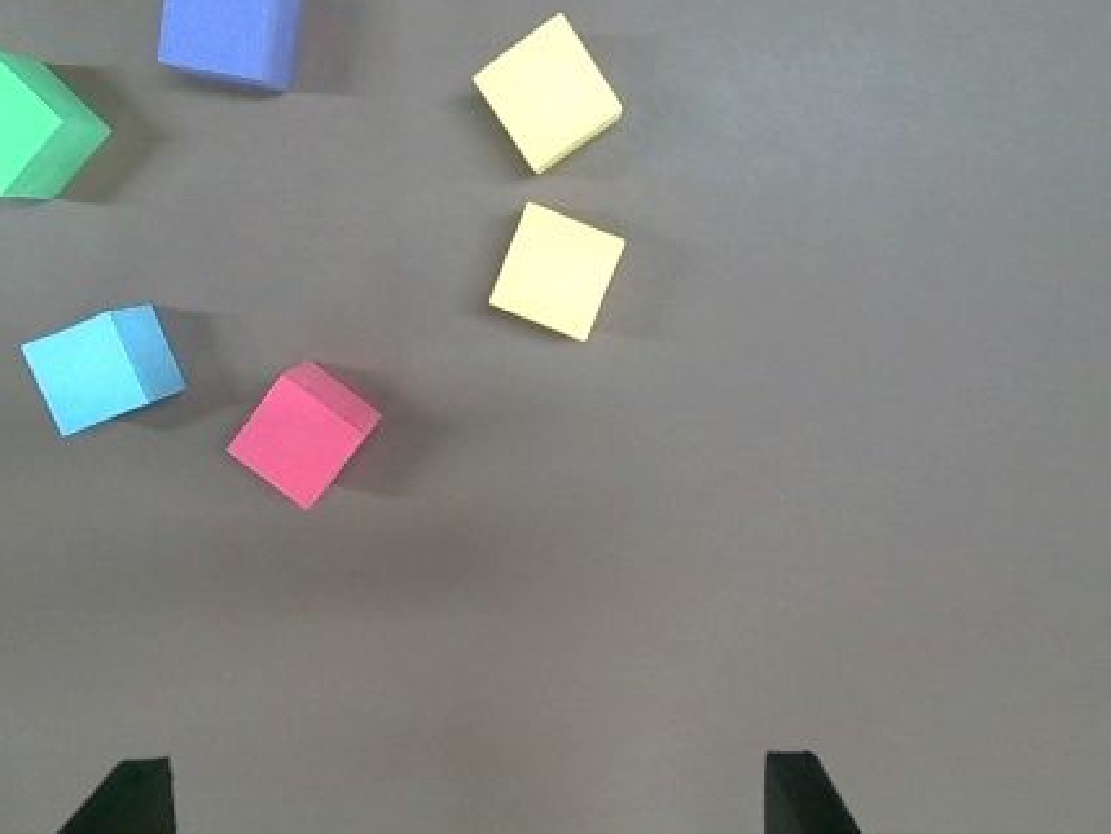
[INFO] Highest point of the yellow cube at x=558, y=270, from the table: 0.059 metres
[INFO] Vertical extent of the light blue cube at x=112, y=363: 0.064 metres
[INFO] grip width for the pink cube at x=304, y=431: 0.059 metres
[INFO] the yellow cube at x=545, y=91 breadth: 0.059 metres
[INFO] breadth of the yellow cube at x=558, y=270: 0.059 metres
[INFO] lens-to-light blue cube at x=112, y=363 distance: 0.588 metres
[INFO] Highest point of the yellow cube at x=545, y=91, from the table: 0.059 metres
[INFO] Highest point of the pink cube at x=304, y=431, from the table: 0.060 metres
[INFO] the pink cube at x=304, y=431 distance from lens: 0.593 metres
